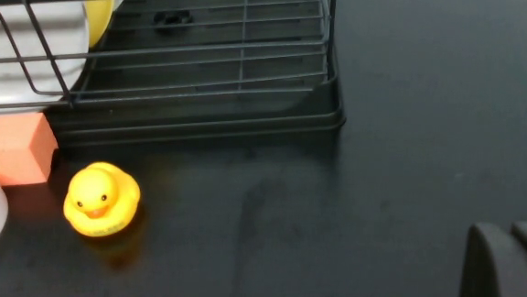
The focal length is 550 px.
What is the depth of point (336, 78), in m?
0.43
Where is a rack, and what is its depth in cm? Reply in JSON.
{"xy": [216, 47], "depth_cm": 47.2}
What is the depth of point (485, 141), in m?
0.42
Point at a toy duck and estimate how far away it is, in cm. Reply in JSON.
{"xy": [102, 199], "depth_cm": 35.2}
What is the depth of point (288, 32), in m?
0.53
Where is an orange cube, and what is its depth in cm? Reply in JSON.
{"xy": [25, 141], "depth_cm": 38.6}
